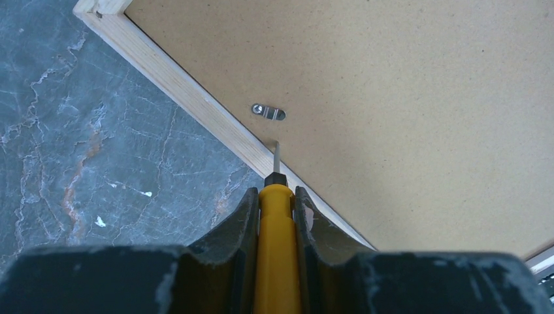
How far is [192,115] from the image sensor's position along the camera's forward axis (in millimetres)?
174

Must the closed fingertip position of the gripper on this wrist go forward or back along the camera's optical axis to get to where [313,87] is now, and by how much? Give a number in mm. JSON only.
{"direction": "forward", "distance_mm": 34}

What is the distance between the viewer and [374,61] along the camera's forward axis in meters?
0.18

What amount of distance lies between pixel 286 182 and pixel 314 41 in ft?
0.30

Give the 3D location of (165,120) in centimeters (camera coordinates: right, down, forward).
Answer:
(-7.8, -2.6, 19.0)

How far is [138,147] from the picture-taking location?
19.7 cm

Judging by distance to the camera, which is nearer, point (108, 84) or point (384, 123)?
point (108, 84)

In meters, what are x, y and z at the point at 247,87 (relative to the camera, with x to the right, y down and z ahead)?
(-0.022, -0.044, 0.180)

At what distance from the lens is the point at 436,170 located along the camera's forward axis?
22.6 centimetres

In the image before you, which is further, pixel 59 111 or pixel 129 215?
pixel 129 215

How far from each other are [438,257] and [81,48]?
203mm

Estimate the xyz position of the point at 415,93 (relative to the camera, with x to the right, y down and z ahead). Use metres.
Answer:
(0.092, -0.044, 0.193)

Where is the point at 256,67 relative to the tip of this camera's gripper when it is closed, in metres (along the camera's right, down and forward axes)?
(-0.014, -0.075, 0.025)

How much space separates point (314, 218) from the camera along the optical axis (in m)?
0.10

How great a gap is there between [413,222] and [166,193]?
212 mm

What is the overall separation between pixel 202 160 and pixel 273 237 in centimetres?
13.6

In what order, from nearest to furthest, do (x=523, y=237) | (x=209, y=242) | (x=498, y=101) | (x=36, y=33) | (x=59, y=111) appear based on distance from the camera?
(x=209, y=242), (x=36, y=33), (x=59, y=111), (x=498, y=101), (x=523, y=237)

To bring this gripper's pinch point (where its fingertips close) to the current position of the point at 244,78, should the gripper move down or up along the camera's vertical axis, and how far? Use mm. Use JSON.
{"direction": "up", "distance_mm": 68}

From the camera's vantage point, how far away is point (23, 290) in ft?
0.10

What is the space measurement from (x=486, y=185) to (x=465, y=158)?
0.04 meters

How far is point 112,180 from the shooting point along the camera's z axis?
0.677 feet

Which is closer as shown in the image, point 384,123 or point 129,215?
point 384,123

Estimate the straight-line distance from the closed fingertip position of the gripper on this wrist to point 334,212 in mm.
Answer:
100

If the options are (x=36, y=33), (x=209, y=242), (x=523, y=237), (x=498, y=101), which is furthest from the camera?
(x=523, y=237)

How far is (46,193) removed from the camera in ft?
0.67

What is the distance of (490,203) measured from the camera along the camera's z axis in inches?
9.93

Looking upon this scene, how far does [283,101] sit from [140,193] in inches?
5.12
